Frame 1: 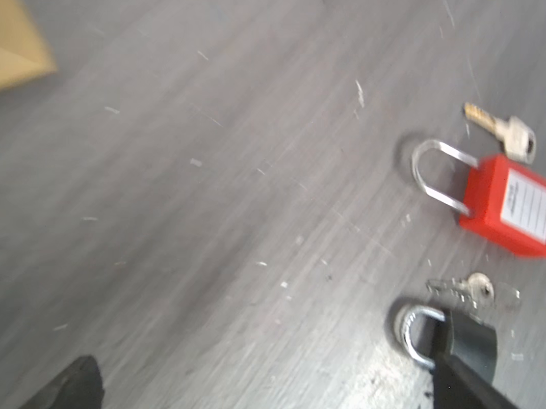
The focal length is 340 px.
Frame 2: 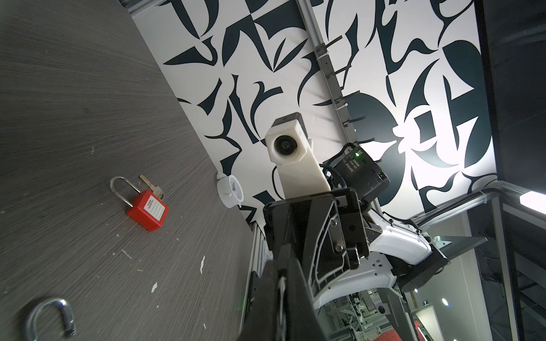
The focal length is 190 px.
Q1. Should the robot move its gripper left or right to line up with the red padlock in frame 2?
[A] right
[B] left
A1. [B]

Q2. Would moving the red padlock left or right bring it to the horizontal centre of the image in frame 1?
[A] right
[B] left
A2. [B]

